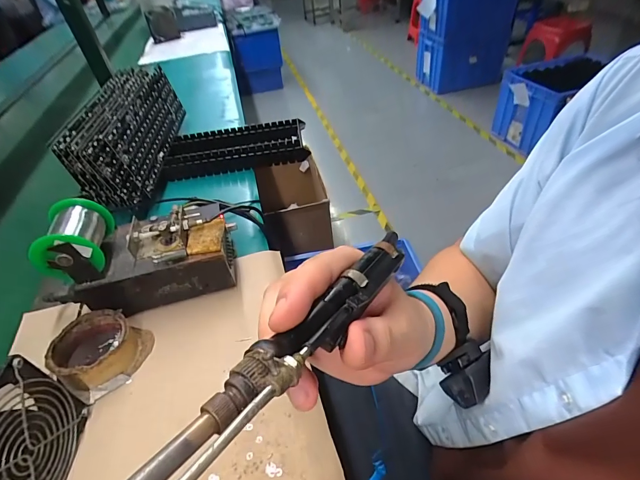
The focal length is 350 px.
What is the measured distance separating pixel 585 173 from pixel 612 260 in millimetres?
64

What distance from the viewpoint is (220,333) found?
1.397 ft

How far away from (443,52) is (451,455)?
2.455 meters

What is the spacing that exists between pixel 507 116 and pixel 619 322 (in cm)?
201.4

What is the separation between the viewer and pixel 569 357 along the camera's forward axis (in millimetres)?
238

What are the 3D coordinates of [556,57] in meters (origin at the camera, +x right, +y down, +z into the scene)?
(1.278, -0.988, 1.894)

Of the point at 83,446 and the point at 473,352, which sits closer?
the point at 473,352

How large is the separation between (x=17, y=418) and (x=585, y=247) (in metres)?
0.455

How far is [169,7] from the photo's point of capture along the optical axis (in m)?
1.852

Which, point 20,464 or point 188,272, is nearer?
point 20,464

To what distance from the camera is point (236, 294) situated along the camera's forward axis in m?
0.465

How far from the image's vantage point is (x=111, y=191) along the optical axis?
22.65 inches

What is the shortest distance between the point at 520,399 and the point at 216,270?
0.346 m

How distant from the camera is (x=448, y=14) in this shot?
6.621 ft

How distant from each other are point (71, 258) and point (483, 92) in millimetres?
2685

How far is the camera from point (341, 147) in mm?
2137

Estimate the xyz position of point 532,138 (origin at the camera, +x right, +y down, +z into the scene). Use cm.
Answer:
(105.4, -50.3, 174.2)

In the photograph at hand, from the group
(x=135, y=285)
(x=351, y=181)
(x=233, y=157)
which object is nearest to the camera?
(x=135, y=285)

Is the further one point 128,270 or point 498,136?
point 498,136

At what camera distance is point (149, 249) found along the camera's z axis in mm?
449

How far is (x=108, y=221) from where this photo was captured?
1.478 feet

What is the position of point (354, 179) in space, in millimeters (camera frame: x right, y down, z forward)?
(183, -323, 1877)

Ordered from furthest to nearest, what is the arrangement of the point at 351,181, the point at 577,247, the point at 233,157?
the point at 351,181, the point at 233,157, the point at 577,247
